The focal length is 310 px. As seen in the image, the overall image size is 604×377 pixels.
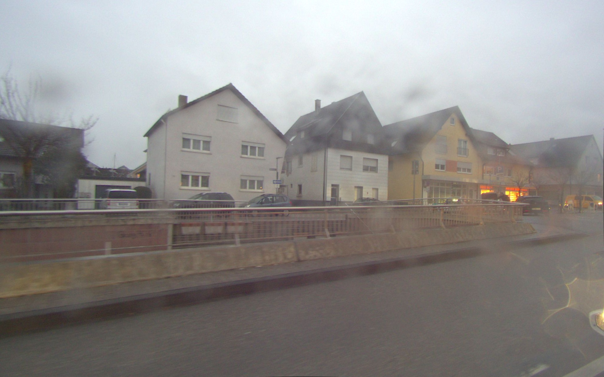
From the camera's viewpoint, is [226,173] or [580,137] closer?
[226,173]

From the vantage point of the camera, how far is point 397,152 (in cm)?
4023

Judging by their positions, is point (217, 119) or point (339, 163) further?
point (339, 163)

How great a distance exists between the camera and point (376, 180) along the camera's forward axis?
3551 cm

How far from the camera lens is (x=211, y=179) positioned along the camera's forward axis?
2457 centimetres

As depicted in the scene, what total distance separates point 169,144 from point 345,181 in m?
17.9

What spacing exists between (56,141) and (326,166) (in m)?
23.0

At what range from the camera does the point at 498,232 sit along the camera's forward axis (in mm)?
9962

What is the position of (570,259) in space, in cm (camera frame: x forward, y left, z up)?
(693, -595, -149)

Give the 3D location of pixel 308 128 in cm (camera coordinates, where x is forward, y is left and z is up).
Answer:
(3596, -48, 689)

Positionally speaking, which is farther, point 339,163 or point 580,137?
point 580,137

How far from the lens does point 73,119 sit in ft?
42.2

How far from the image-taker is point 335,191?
108ft

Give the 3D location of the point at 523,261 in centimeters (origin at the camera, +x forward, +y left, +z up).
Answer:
(696, -492, -153)

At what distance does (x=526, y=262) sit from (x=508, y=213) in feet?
15.3

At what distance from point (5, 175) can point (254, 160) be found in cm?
1916

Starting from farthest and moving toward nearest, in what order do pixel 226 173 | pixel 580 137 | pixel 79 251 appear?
pixel 580 137 > pixel 226 173 > pixel 79 251

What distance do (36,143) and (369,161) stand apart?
29.2m

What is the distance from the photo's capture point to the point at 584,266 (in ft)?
21.3

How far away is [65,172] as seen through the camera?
24.1 meters

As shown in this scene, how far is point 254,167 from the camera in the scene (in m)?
26.6

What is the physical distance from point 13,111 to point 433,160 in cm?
3773

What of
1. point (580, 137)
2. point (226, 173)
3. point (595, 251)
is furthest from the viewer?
point (580, 137)
